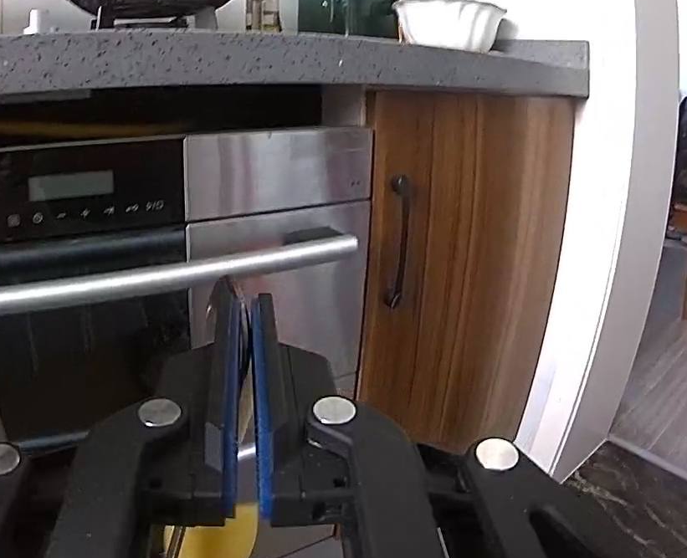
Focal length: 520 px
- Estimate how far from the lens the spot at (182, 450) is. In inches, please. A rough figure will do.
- Depth: 3 inches.
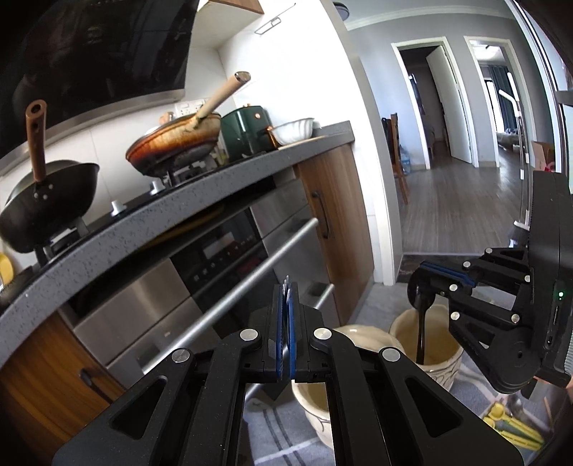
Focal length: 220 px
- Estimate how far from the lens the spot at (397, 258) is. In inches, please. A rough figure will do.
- Depth: 44 inches.
